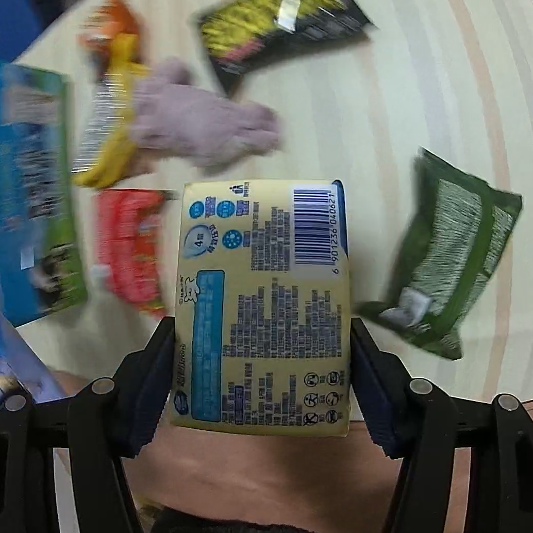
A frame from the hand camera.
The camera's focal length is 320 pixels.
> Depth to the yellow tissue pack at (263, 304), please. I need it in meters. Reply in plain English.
The camera sees the yellow tissue pack at (263, 304) at a depth of 0.104 m.
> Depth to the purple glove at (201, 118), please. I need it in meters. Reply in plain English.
The camera sees the purple glove at (201, 118) at a depth of 0.192 m.
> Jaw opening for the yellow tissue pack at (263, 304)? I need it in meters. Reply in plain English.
The yellow tissue pack at (263, 304) has a width of 0.060 m.
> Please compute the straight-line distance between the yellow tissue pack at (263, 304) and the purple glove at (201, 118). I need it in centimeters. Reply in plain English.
The actual distance between the yellow tissue pack at (263, 304) and the purple glove at (201, 118) is close to 13.9 cm.
